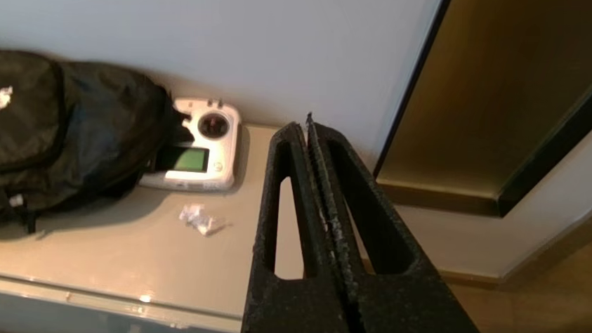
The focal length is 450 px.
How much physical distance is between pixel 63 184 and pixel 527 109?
750mm

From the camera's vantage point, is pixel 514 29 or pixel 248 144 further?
pixel 248 144

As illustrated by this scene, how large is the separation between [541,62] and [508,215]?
481 mm

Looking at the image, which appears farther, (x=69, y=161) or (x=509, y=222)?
(x=509, y=222)

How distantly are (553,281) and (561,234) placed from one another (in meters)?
0.588

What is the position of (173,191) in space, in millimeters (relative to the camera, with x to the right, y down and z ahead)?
(-204, 42, 737)

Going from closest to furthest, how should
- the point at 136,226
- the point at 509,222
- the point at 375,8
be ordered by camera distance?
the point at 375,8, the point at 136,226, the point at 509,222

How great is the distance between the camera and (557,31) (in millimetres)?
629

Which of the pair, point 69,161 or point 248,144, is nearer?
point 69,161

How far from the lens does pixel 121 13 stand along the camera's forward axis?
0.639 metres

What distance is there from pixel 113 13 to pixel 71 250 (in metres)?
0.368

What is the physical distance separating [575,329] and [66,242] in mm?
1560

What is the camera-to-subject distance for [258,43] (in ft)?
2.197

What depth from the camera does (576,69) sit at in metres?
0.691

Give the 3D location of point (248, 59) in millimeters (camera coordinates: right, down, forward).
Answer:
(-75, -167, 701)

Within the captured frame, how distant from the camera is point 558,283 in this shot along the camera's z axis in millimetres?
1607

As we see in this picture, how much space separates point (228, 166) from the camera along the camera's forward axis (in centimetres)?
72.8

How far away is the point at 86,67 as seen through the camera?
72.4cm

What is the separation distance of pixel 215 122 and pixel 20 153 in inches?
12.17

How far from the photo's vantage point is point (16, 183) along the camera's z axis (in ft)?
2.101

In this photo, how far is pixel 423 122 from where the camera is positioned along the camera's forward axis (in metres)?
0.823

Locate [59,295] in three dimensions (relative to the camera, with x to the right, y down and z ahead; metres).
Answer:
(-0.350, 0.192, 0.639)

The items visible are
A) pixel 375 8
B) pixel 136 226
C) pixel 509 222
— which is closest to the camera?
pixel 375 8
